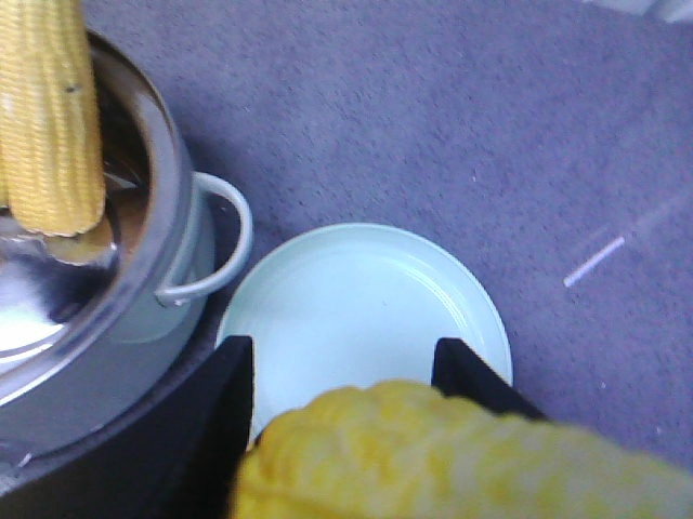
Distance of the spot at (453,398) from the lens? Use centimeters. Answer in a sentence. Seen from the camera, the spot at (453,398) lies at a depth of 9.5 cm.
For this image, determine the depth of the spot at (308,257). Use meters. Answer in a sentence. The spot at (308,257) appears at a camera distance of 0.395 m.
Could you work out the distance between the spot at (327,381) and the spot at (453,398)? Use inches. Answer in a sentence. The vector from the spot at (327,381) to the spot at (453,398) has a length of 11.2 in.
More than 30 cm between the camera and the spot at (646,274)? yes
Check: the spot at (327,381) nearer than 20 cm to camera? no
